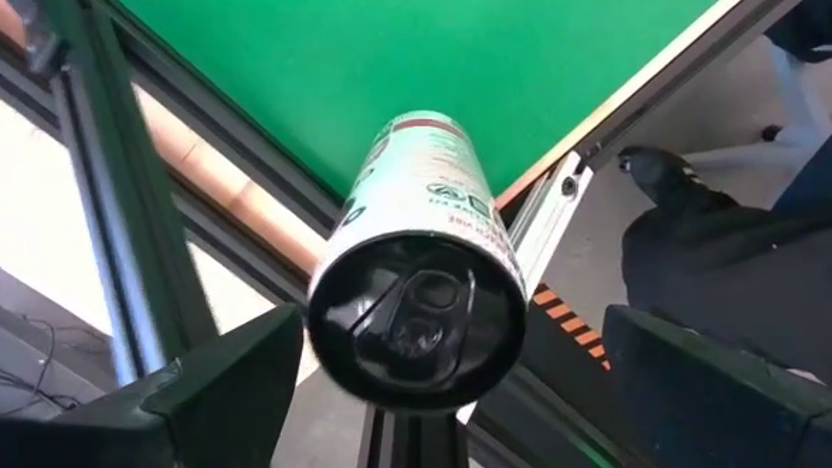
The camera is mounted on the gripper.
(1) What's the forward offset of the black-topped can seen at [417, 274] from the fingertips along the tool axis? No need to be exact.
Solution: Approximately 1 cm.
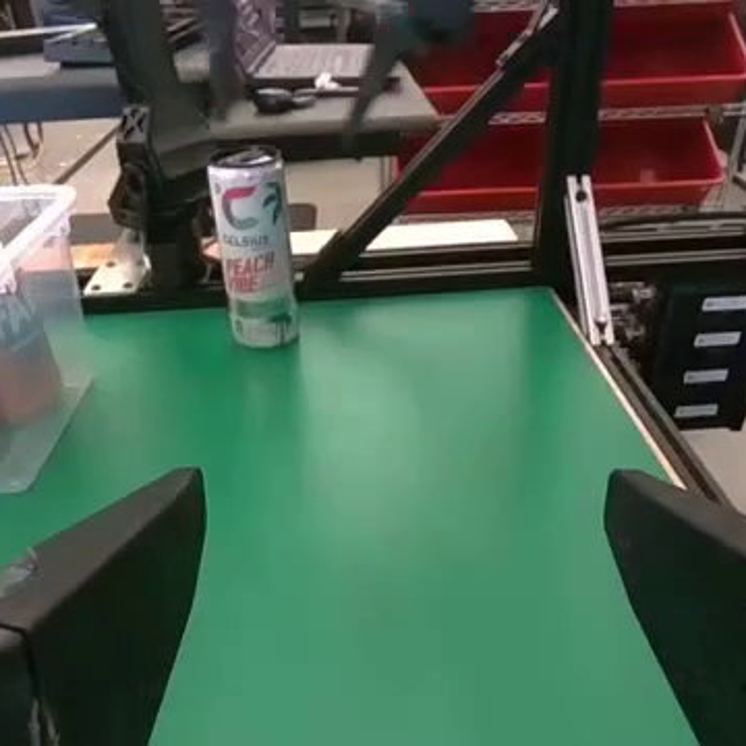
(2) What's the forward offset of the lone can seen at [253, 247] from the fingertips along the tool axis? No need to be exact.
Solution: Approximately 44 cm.
